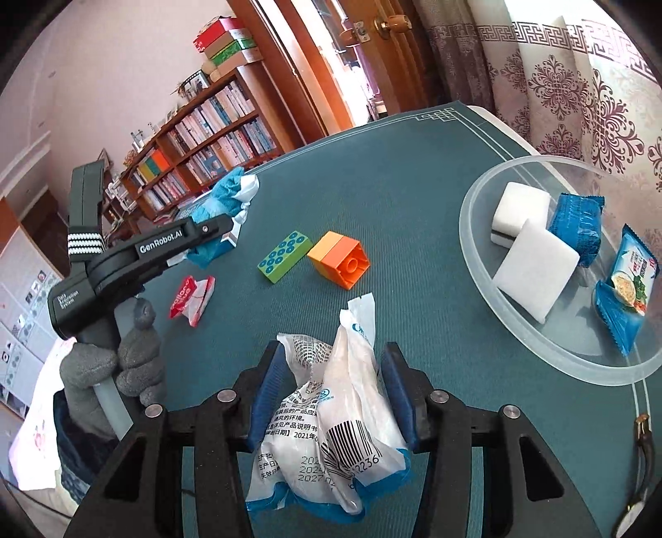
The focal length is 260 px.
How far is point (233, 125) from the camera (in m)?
1.11
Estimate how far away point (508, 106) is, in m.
0.45
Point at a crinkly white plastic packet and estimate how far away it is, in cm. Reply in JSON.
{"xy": [331, 418], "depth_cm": 8.0}
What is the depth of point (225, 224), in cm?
21.3
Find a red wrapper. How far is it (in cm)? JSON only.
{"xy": [191, 298], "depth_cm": 27.4}
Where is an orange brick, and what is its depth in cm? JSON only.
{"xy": [339, 259], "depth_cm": 20.1}
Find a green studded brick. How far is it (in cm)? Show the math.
Position in the image: (284, 257)
Opposite edges: (264, 276), (306, 235)
Span in the image = √((306 − 264)² + (276 − 235)²) = 59 px
Actual span ≈ 6.1 cm
Depth = focal length × actual span / span in the image = 260 × 6.1 / 59 = 26.9 cm
